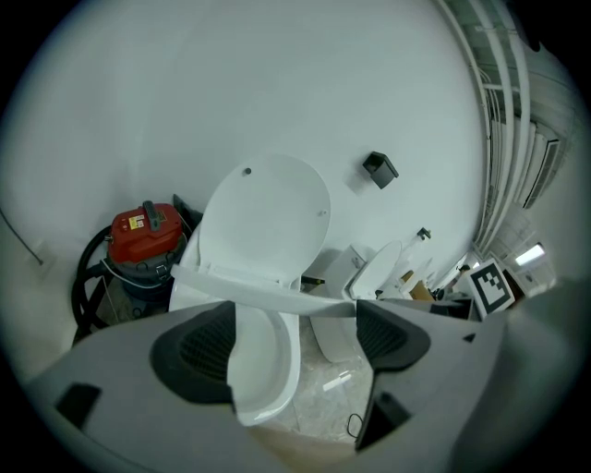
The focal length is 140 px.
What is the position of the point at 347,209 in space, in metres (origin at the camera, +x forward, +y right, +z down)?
(0.835, 0.331, -0.162)

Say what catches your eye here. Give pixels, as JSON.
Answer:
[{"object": "bowl", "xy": [267, 370]}, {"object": "seat", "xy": [267, 294]}]

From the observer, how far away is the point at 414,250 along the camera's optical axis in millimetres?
1391

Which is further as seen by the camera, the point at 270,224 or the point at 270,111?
the point at 270,111

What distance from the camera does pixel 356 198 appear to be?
0.797m

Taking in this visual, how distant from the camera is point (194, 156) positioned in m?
0.495

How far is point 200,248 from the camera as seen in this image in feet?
1.156

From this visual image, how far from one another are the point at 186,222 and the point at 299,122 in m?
0.681

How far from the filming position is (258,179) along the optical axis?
1.099 ft

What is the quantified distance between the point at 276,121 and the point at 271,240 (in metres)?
0.498

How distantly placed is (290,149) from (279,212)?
1.210 ft

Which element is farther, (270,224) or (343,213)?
(343,213)

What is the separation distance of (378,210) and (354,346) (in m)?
0.898

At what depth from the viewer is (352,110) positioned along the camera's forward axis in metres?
0.492

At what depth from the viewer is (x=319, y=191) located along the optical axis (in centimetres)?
39.6

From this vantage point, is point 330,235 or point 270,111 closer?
point 270,111

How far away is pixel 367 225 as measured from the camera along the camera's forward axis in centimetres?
95.8

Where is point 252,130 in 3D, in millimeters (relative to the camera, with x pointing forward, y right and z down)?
(492, -177, -439)
